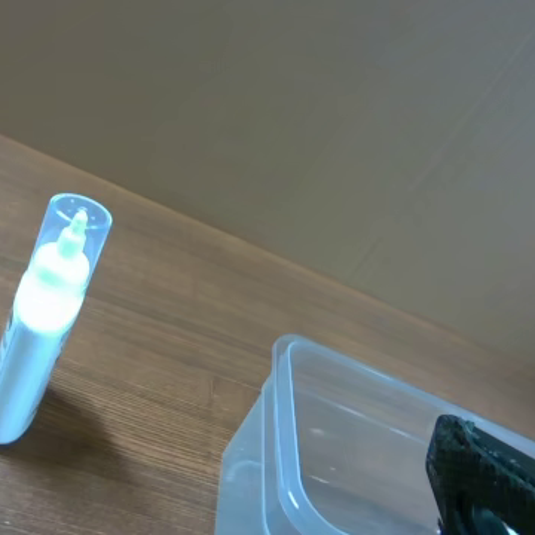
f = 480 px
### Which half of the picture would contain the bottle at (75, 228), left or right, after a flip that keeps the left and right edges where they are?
left

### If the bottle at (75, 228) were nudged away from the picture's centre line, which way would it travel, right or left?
left

